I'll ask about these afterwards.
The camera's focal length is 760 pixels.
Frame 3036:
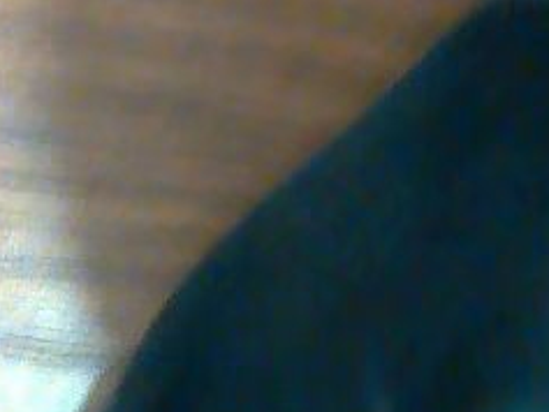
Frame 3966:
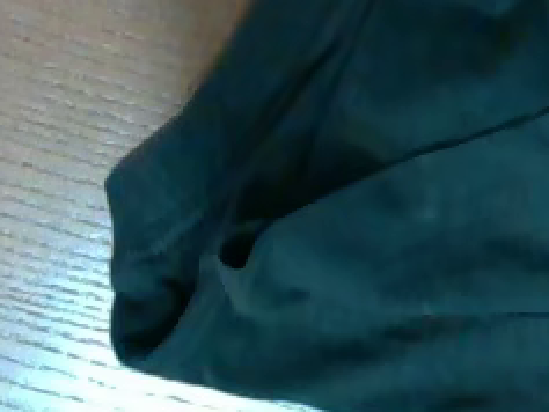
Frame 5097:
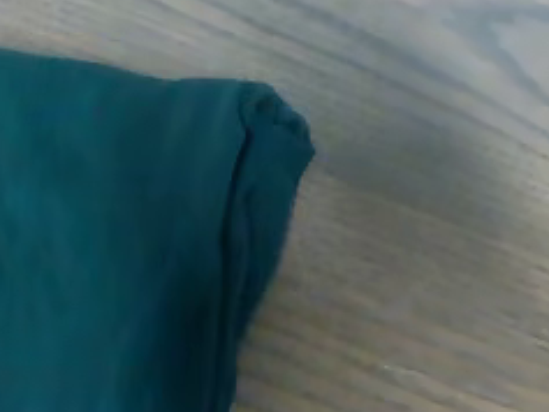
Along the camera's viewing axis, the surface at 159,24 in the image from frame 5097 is 14.0in out.
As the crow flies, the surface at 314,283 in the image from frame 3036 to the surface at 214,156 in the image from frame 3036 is 0.7in.
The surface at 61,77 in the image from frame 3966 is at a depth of 7.9in.
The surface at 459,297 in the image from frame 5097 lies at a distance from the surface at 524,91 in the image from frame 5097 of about 4.5in.
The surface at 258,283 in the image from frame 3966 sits 8.0in from the camera.
